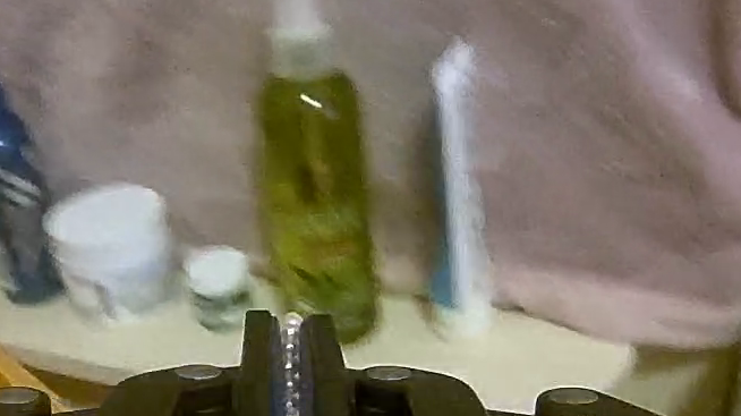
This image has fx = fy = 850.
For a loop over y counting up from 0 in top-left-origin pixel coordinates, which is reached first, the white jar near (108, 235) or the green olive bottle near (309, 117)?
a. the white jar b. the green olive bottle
b

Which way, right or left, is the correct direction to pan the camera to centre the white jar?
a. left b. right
a

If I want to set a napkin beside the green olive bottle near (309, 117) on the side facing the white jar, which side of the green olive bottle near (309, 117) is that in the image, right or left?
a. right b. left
b

